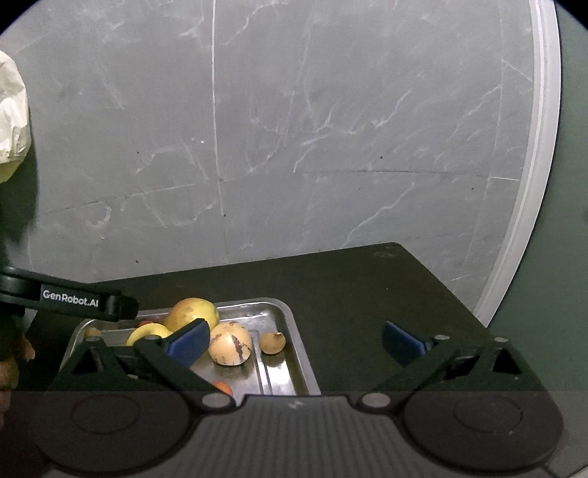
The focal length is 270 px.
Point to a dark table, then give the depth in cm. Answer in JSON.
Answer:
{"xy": [349, 287], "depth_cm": 38.2}

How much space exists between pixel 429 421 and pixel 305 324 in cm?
28.3

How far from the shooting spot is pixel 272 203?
399mm

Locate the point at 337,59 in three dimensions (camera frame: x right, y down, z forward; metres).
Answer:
(0.054, -0.274, 0.305)

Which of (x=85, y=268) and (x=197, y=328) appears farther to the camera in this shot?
(x=85, y=268)

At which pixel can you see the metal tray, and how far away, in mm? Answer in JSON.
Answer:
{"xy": [290, 320], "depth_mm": 309}

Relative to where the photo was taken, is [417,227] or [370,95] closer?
[370,95]

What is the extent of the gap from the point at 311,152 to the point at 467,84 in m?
0.340

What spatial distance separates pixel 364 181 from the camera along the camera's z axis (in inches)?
16.36

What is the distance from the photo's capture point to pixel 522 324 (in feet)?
1.970

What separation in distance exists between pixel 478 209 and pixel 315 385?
53.8cm

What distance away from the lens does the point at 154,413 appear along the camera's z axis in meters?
0.045

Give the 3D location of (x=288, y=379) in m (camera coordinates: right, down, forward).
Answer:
(-0.010, 0.124, 0.253)

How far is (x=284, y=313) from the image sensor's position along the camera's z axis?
1.041 feet

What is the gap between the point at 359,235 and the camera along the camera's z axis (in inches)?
18.46

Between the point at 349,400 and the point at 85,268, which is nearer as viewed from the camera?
the point at 349,400

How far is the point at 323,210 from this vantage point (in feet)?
1.398

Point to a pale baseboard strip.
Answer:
(533, 184)

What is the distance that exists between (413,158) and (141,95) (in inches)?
16.95

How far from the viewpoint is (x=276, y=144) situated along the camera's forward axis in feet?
1.162
